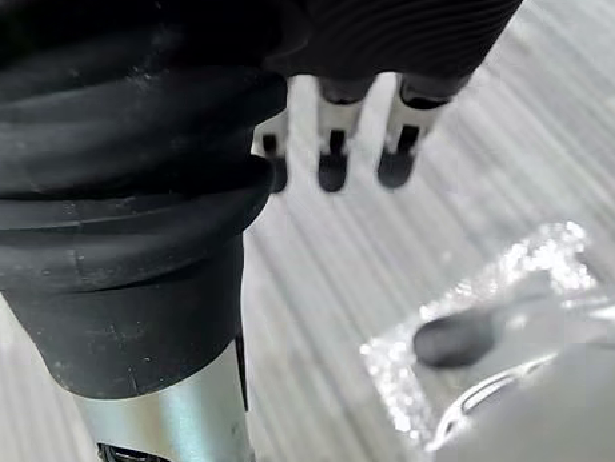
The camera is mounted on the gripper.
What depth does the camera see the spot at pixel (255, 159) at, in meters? 0.069 m
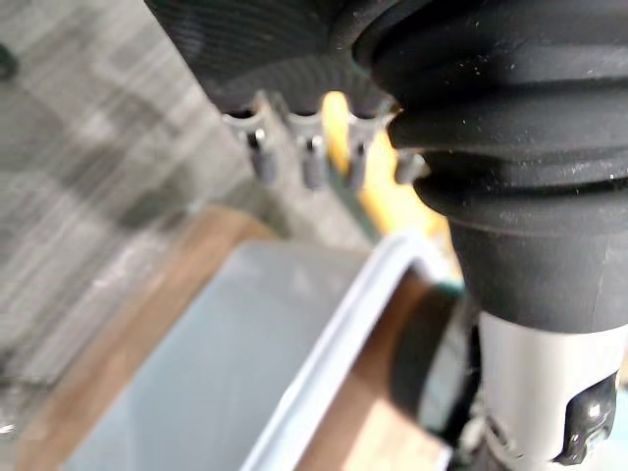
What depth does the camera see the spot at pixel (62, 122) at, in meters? 0.422 m
